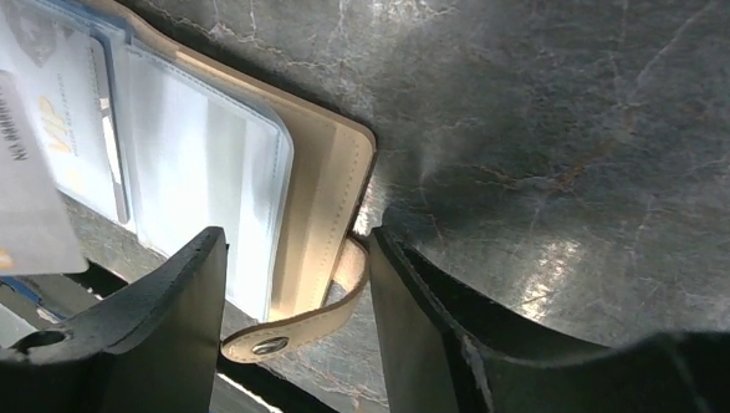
**Question:** Which one is deeper in the image, the surface at (85, 116) or the surface at (646, 208)?
**Answer:** the surface at (85, 116)

**Question:** Which of the surface at (479, 331) and the surface at (512, 162) is the camera farther from?
**Answer:** the surface at (512, 162)

**Question:** Is the surface at (356, 42) nearer than 80 millimetres to the camera or not?
**Answer:** no

**Question:** If I'm looking through this camera, how far away is the surface at (639, 142), in millimetres? Roughly is fine. Write numbers in words.
**Answer:** one hundred five millimetres

**Question:** How far back from the lens is the surface at (611, 102), in millimetres? Roughly is fine. Write numbers in words.
**Answer:** one hundred three millimetres

**Question:** How distant is the surface at (356, 42) from the surface at (611, 102), in millimetres? Roughly is fine. Write numbers in words.
**Answer:** fifty-two millimetres

